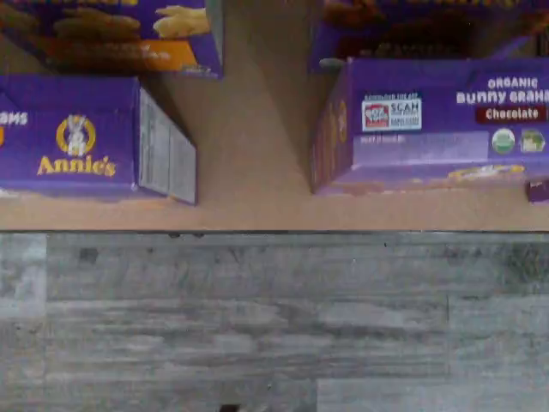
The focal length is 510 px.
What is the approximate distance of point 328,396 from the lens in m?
0.483

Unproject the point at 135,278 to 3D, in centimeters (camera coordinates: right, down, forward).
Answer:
(-13.5, 5.8, 48.1)

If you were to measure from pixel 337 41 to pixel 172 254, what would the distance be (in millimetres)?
247

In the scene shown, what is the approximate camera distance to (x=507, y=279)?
1.614 ft

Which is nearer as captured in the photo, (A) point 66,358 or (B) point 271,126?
(B) point 271,126

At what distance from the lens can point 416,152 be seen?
0.217 meters

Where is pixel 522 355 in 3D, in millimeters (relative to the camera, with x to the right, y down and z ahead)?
(227, 132, 490)

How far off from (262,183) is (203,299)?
0.135 meters

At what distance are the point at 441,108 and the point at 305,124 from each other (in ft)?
0.697

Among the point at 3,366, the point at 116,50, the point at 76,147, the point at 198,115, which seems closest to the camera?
the point at 76,147

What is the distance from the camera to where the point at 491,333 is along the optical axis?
49.0 centimetres

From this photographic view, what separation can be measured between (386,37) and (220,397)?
341mm

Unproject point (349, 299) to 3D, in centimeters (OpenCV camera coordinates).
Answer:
(6.4, 7.9, 48.7)

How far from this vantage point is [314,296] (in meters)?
0.486

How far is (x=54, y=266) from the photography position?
0.479 metres

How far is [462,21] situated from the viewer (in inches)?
12.12

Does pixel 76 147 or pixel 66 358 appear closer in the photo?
pixel 76 147

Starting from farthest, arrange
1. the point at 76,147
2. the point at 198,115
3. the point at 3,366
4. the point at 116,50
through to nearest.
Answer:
the point at 3,366
the point at 198,115
the point at 116,50
the point at 76,147

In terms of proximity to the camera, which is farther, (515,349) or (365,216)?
(515,349)

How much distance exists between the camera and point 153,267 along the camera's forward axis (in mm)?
482

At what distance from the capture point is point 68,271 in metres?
0.479

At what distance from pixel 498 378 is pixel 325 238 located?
0.208 meters

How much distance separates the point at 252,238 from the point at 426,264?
0.547 ft
